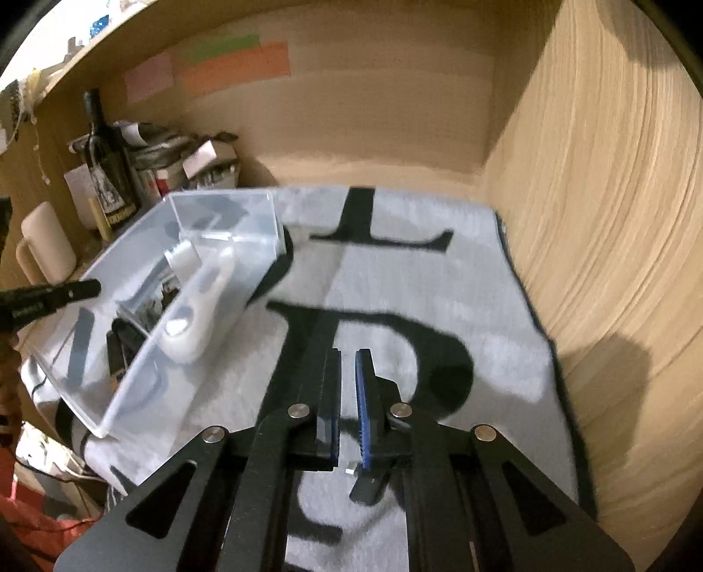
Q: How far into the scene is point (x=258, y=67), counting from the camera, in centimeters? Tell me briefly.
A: It's roughly 31.3 cm from the lens.
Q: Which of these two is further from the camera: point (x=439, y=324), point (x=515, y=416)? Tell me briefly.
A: My answer is point (x=439, y=324).
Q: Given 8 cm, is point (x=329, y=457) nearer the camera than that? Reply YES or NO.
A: YES
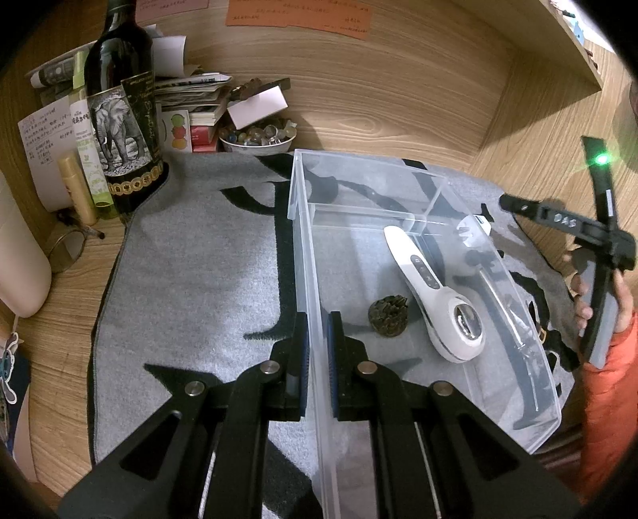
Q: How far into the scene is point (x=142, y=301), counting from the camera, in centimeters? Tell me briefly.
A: It's roughly 16.1 cm from the lens.
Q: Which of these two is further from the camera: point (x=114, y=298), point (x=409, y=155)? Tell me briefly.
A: My answer is point (x=409, y=155).
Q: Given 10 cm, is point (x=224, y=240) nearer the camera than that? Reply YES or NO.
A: NO
